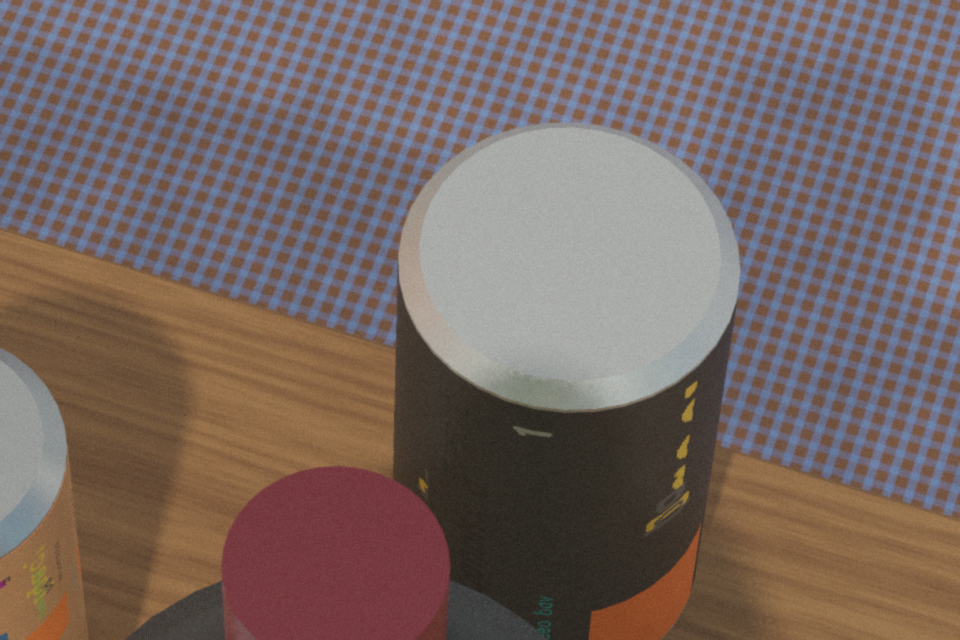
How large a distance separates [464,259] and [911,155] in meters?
1.23

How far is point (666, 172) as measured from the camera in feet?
2.65

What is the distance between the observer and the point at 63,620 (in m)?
0.79

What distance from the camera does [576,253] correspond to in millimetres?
798

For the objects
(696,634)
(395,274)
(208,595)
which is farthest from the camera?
(395,274)

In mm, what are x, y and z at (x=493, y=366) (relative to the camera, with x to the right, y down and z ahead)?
(3, 9, 785)

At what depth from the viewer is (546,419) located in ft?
2.58

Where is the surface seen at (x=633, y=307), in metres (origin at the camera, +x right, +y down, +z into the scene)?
(0.029, -0.002, 0.792)

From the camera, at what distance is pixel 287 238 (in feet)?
6.46

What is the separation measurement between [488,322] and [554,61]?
1.25 metres

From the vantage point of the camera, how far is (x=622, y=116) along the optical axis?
6.600ft

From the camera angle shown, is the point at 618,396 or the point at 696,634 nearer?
the point at 618,396

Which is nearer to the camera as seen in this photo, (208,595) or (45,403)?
(208,595)

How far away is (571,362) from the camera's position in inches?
30.91

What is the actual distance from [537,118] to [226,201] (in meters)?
0.16

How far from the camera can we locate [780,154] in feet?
6.57

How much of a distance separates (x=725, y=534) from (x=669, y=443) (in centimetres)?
10.2

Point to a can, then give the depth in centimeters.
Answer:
(566, 373), 78.4 centimeters
